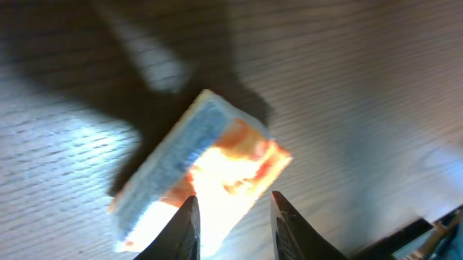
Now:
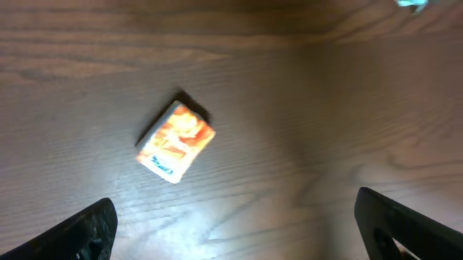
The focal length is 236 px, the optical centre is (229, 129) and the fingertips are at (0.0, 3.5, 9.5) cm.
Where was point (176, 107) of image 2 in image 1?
[215, 122]
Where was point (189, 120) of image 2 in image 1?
[250, 149]
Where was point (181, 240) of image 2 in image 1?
out of view
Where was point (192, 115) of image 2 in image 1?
[257, 135]
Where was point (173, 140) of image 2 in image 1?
[211, 195]
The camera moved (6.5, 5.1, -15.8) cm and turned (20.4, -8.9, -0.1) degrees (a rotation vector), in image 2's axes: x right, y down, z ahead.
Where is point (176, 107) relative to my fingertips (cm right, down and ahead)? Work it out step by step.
In image 1: (215, 122)
Lens distortion: small
Corrected for the turn = (215, 122) rotated by (-20.4, 8.9, 0.1) degrees = (252, 209)
Shift in y = 209 − 107 = 102 px
Pixels from centre = 209 − 129 = 80 px
Depth = (focal length × move down − pixels from centre × move ahead) / shift = (236 × 5.1 − 80 × (-15.8)) / 102 = (1203.6 − (-1264)) / 102 = 2467.6 / 102 = 24.2 cm
Right of the camera = (x − centre x) × depth / focal length = (176 − 229) × 24.2 / 236 = -5.4 cm
Down from the camera = (y − centre y) × depth / focal length = (107 − 129) × 24.2 / 236 = -2.3 cm
From the fingertips = (right, down, depth) − fingertips = (-5.4, -2.3, 24.2) − (0.0, 3.5, 9.5) = (-5.4, -5.8, 14.7) cm
Is that point where the fingertips would close? no
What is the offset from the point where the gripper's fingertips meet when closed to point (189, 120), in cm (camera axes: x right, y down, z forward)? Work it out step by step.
In image 1: (250, 149)
Lens distortion: small
Corrected for the turn = (250, 149) rotated by (-20.4, 8.9, 0.1) degrees = (292, 242)
Shift in y = 242 − 120 = 122 px
Pixels from centre = 242 − 129 = 113 px
Depth = (focal length × move down − pixels from centre × move ahead) / shift = (236 × 5.1 − 113 × (-15.8)) / 122 = (1203.6 − (-1785.4)) / 122 = 2989 / 122 = 24.5 cm
Right of the camera = (x − centre x) × depth / focal length = (189 − 229) × 24.5 / 236 = -4.2 cm
Down from the camera = (y − centre y) × depth / focal length = (120 − 129) × 24.5 / 236 = -0.9 cm
From the fingertips = (right, down, depth) − fingertips = (-4.2, -0.9, 24.5) − (0.0, 3.5, 9.5) = (-4.2, -4.4, 15.0) cm
Is that point where the fingertips would close? no
